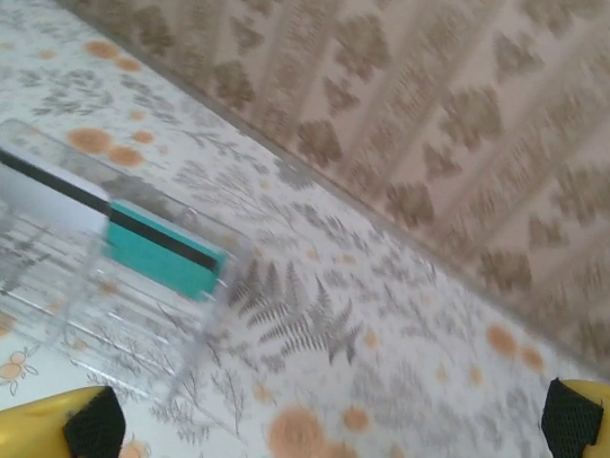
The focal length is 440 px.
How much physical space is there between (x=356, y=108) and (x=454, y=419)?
349mm

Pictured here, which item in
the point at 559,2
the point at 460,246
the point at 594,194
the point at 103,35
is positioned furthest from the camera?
the point at 103,35

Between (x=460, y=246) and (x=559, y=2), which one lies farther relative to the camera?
(x=460, y=246)

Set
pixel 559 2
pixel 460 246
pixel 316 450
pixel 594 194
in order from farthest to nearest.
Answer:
pixel 460 246 > pixel 594 194 > pixel 559 2 > pixel 316 450

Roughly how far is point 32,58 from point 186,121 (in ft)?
0.626

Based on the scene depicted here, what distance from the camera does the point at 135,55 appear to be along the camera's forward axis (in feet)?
2.000

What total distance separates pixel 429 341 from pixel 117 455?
398 mm

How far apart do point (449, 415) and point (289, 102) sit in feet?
1.323

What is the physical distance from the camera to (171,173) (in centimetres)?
48.8

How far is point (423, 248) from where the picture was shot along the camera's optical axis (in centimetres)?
54.2

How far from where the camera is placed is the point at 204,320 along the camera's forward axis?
38.5 cm

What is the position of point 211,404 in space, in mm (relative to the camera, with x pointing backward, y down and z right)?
(-342, 136, -72)

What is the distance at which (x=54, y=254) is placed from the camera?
0.383m

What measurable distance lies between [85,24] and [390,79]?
1.420 ft

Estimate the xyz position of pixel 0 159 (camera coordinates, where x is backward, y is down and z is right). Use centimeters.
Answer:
(-32.5, -5.0, -21.8)

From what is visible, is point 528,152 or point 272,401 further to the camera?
point 528,152

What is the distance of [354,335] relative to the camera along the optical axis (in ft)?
1.391

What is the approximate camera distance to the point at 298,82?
1.779 ft

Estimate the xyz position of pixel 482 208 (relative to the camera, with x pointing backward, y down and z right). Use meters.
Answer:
(-0.499, -0.024, 0.205)

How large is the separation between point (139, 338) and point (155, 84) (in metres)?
0.358

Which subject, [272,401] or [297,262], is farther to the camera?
[297,262]

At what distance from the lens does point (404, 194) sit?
1.787 feet

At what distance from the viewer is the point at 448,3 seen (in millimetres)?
412
